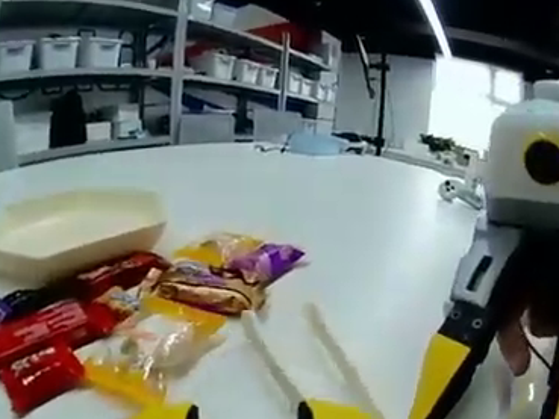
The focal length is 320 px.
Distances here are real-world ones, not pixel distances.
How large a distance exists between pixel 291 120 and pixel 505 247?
284.9cm

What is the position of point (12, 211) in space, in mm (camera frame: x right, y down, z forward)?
(-302, -13, 274)

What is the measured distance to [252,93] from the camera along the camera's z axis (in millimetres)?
3387

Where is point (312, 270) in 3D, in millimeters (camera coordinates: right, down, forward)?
(29, 51, 268)

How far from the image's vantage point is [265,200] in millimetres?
482

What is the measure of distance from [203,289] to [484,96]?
5565mm

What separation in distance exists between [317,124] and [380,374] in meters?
4.528

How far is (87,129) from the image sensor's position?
207.0cm

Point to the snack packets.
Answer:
(124,315)

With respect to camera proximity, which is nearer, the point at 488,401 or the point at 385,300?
the point at 488,401

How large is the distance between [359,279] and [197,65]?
2937mm

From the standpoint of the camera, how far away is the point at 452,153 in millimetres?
3175

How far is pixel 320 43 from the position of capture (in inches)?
165.18

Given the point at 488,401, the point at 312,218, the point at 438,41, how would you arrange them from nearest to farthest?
1. the point at 488,401
2. the point at 312,218
3. the point at 438,41

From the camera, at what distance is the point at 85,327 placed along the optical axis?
0.145 metres

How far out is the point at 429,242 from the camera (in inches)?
14.94

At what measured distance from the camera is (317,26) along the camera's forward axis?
417.4 cm

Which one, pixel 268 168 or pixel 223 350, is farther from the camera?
pixel 268 168
